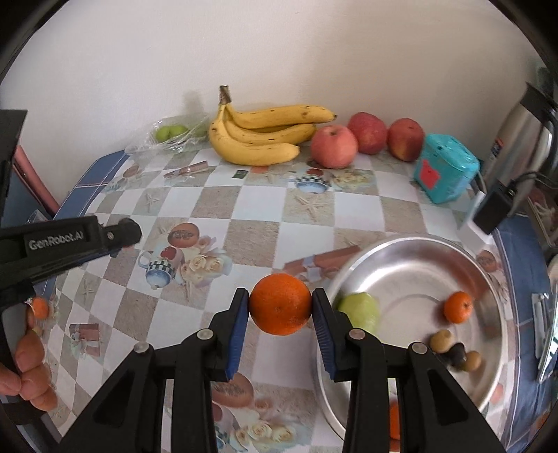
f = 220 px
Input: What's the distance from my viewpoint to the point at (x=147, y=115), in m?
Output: approximately 0.408 meters
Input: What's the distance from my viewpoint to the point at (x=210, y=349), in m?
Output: approximately 0.072 meters
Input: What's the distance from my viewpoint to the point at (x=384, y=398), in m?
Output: approximately 0.045 meters
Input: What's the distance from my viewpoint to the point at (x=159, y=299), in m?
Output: approximately 0.226 meters
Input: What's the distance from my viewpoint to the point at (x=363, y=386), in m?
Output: approximately 0.051 meters
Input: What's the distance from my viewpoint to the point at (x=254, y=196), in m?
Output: approximately 0.293 meters
